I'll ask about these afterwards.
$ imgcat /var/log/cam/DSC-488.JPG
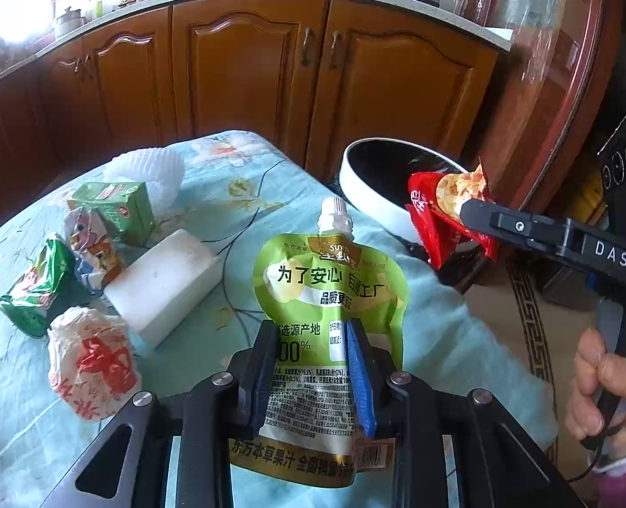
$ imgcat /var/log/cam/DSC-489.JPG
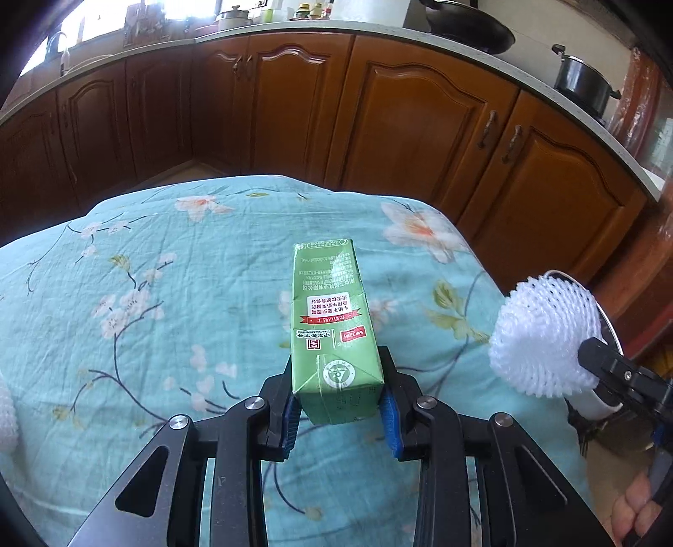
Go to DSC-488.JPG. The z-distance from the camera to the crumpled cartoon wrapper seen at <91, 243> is 6.0in.
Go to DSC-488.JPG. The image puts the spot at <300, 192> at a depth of 11.3in.
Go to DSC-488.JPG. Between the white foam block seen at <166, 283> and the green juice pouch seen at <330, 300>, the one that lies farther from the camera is the white foam block.
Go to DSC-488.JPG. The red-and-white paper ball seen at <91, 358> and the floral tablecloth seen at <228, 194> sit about 8.3in from each other.
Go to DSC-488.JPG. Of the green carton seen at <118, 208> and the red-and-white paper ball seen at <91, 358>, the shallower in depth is the red-and-white paper ball.
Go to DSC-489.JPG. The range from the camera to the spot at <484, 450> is 2.4in.
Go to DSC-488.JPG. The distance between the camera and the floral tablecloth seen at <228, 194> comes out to 10.9in.
